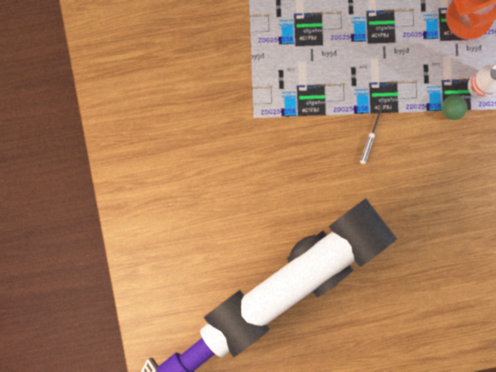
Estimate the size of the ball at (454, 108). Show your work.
Actual size: about 5.4 cm
Edges: (454, 95), (454, 119)
Size in pixels = 119 - 95 = 24 px
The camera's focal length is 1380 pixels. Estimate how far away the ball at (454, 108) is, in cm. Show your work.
Depth = focal length * actual size / size in pixels = 1380 * 5.4 / 24 = 310.5 cm
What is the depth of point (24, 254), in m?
3.907
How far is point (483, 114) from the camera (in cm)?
315.2
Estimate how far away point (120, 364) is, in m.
3.888
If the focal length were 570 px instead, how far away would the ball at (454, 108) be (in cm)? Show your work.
Depth = focal length * actual size / size in pixels = 570 * 5.4 / 24 = 128.2 cm
